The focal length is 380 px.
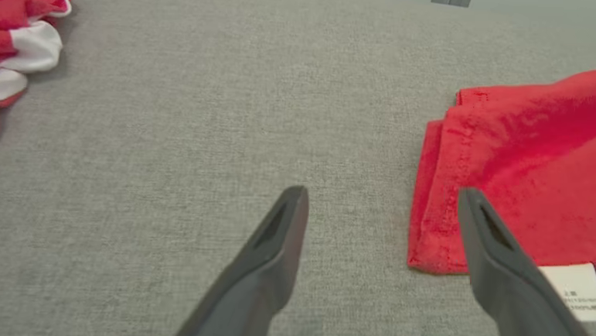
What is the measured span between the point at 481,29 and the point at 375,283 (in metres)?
0.285

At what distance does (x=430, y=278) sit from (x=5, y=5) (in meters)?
0.285

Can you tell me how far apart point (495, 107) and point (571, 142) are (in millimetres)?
65

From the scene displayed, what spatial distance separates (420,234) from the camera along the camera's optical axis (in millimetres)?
163

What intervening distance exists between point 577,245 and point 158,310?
0.187 meters

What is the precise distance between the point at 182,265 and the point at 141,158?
6.7 centimetres

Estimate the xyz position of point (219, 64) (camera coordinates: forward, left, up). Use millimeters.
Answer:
(263, 50, 68)

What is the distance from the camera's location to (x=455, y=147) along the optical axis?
175mm

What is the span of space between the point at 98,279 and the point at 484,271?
149mm

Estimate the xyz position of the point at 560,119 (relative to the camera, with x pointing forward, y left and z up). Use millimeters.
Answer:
(194, -150, 29)

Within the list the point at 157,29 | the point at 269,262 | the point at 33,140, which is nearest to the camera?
the point at 269,262

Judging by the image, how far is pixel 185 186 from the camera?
0.193 metres

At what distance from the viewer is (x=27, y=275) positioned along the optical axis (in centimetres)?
16.6

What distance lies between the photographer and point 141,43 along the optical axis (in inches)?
11.06

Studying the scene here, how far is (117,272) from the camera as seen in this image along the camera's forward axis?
16.6 centimetres

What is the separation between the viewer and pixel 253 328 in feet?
0.236

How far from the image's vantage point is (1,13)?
24.6cm

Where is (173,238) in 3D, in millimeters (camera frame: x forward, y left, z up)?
(175, 53, -31)

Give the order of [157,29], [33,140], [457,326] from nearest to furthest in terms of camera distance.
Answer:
[457,326] < [33,140] < [157,29]

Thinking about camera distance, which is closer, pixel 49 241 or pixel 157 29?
pixel 49 241

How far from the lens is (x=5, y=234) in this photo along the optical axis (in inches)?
7.01

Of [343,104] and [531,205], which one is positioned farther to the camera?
[343,104]

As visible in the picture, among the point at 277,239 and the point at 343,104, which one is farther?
the point at 343,104
